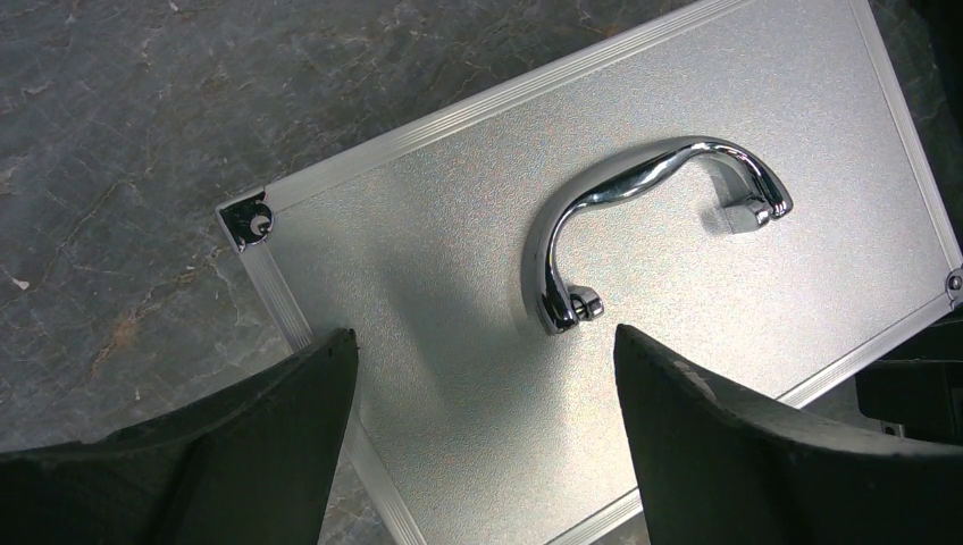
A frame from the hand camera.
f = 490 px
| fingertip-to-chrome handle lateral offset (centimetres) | 2.7 to the right |
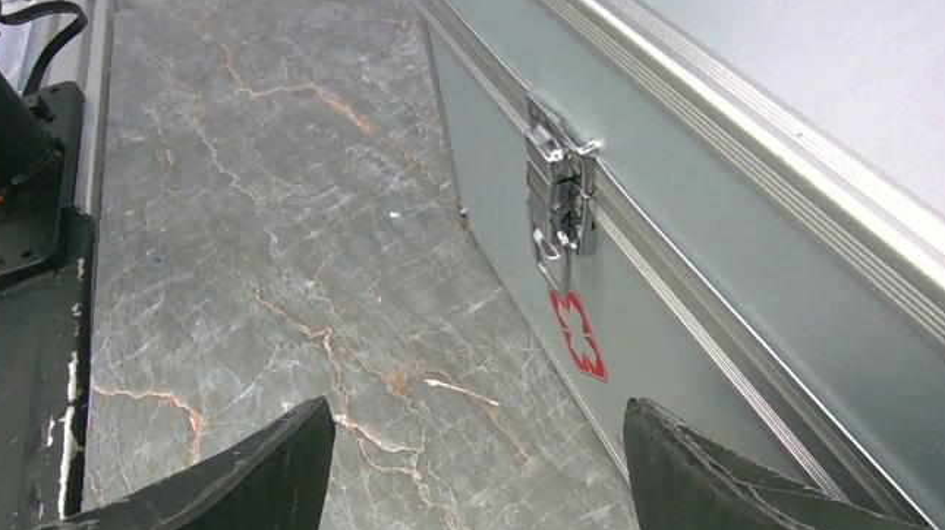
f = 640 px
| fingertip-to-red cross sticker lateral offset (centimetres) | 3.1 to the right |
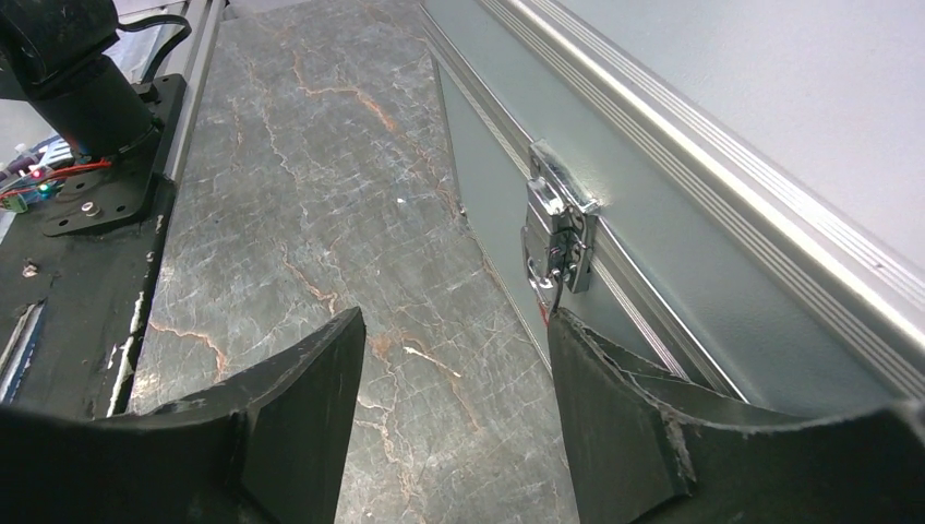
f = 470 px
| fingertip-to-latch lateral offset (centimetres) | 2.8 to the right |
